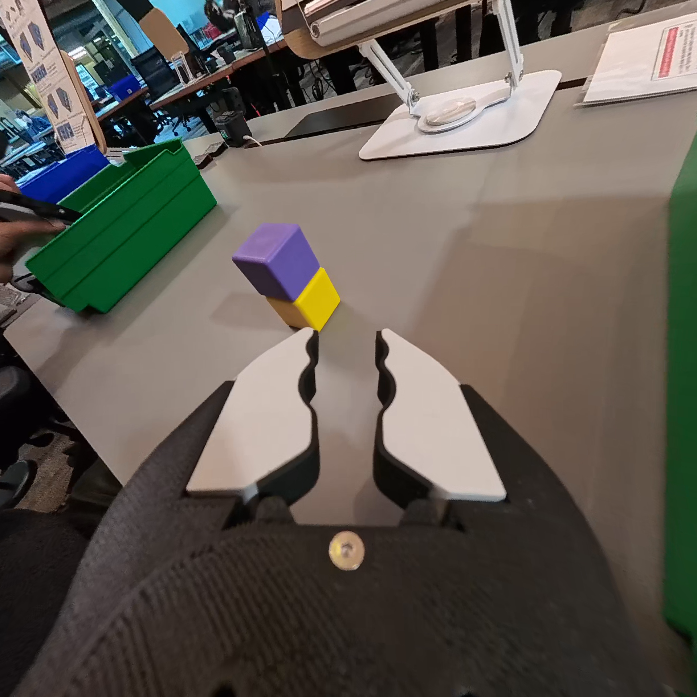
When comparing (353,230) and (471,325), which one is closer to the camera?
(471,325)

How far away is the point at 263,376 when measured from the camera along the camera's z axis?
0.097 metres

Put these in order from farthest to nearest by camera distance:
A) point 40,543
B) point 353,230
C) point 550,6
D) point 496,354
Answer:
point 550,6
point 353,230
point 40,543
point 496,354

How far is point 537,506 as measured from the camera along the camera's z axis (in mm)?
62

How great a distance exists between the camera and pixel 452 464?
0.070 metres

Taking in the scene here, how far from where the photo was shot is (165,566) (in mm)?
48

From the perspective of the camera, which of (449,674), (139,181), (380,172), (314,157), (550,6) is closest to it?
(449,674)

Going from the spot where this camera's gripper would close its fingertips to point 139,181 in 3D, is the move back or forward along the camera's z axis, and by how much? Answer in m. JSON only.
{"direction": "forward", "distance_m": 0.270}

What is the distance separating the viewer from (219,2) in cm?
172.3

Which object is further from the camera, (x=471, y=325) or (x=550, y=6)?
(x=550, y=6)

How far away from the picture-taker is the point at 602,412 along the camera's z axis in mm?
154

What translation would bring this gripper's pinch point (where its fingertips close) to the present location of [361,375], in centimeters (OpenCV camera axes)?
(1.0, 2.7, 7.4)

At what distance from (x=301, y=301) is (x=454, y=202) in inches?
7.68

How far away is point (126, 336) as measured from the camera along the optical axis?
14.70 inches

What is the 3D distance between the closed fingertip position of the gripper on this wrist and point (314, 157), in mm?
474

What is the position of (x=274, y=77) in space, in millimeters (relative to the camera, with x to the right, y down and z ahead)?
(-428, -1572, 1694)

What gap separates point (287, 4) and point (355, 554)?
0.492 metres

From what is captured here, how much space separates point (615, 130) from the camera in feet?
0.894

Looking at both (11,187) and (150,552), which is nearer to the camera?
(150,552)

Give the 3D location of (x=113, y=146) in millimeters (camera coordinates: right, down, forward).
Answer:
(-2973, -2547, 3693)

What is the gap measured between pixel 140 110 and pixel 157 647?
202.06 inches

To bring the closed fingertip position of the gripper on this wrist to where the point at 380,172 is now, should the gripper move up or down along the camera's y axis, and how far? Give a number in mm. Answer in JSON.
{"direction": "up", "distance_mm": 224}

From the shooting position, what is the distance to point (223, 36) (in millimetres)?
1937

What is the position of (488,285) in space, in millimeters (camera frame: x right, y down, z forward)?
(108, -49, 225)

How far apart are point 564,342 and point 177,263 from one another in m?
0.491

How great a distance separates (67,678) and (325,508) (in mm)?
148

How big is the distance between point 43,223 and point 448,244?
549mm
